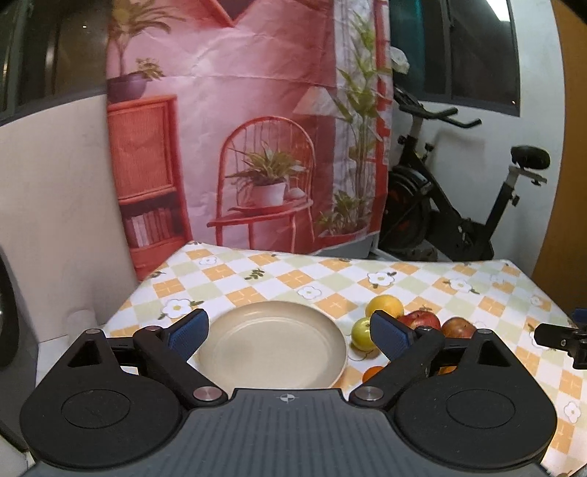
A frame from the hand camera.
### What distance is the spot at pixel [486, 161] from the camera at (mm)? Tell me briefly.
Around 1155 mm.

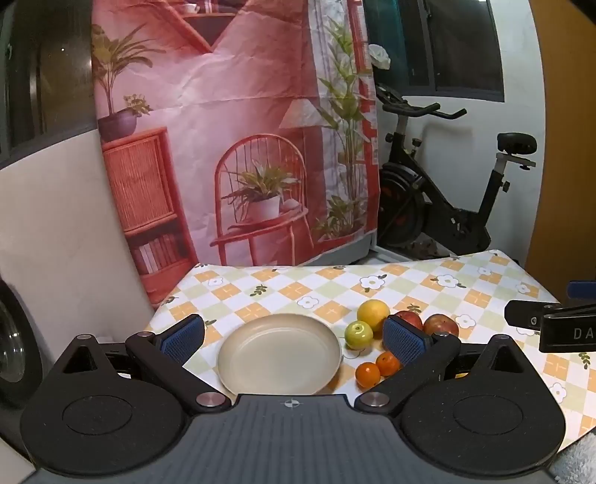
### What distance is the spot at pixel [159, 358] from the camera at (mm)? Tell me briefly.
Around 78 mm.

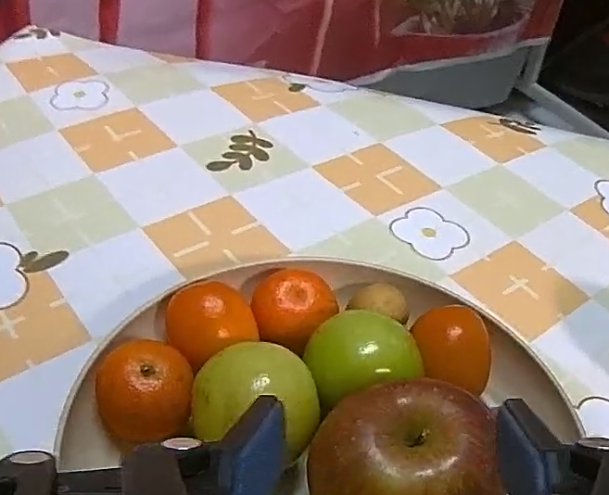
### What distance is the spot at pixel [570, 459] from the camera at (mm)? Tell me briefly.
Around 107 mm.

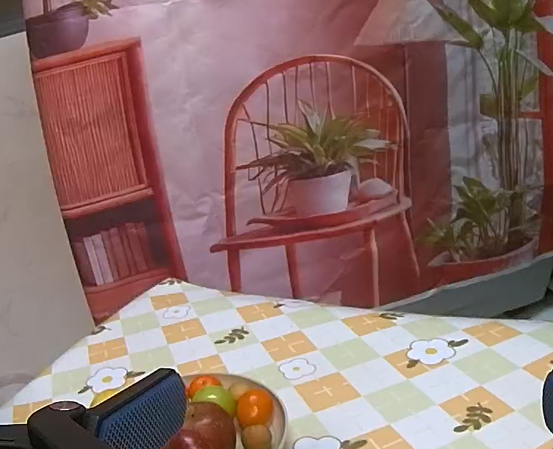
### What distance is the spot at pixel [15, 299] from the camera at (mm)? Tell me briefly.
Around 1301 mm.

